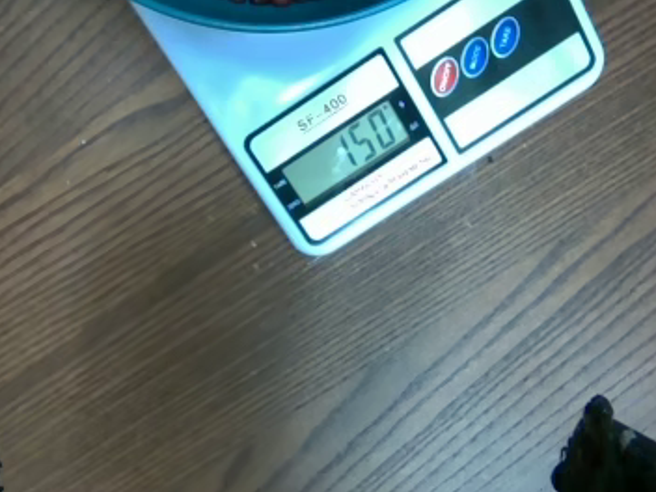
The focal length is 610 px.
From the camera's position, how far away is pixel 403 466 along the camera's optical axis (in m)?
0.304

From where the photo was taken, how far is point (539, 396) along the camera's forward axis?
30.2 cm

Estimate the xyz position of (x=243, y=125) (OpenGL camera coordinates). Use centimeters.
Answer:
(-3.5, 4.9, -24.4)

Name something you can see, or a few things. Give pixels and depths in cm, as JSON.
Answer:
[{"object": "scale display", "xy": [355, 142], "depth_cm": 25.2}]

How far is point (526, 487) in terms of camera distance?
12.25 inches

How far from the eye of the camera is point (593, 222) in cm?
28.7

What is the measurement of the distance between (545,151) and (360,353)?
12.5 centimetres

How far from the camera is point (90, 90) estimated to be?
0.257 meters

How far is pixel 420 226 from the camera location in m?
0.281

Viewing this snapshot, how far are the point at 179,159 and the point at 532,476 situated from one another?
0.758 ft

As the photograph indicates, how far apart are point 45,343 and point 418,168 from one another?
0.189 m

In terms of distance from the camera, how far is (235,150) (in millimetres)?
246

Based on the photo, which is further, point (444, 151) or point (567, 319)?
point (567, 319)

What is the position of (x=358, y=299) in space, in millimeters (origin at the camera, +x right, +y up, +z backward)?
(14, -25, -286)

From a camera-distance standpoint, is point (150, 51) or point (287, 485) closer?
point (150, 51)

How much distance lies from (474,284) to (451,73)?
0.322ft

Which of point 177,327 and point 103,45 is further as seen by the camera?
point 177,327

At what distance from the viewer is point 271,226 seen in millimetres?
275
